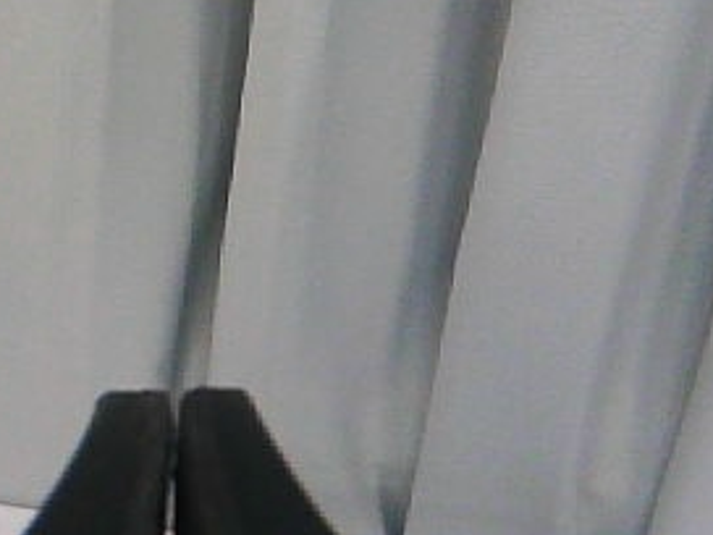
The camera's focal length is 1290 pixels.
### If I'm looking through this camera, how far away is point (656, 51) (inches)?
22.3 inches

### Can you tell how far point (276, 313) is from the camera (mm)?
641 millimeters

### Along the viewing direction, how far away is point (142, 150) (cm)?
60.5 centimeters

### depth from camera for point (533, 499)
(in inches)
27.5 inches

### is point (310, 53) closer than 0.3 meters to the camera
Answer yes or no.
no

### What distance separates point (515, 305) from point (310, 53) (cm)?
16.1 centimeters

